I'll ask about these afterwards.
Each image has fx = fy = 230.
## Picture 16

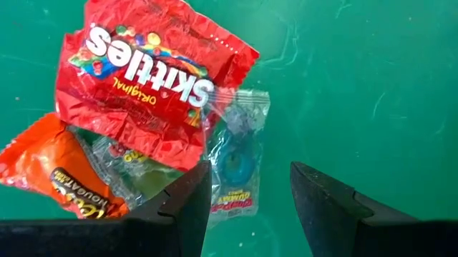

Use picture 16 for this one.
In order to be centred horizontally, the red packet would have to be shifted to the right.
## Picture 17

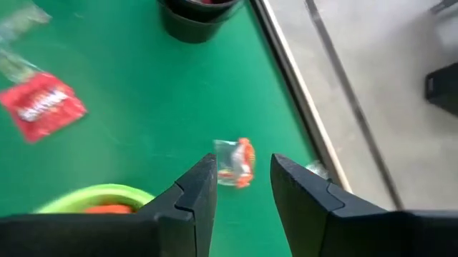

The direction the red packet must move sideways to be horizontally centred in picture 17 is right.
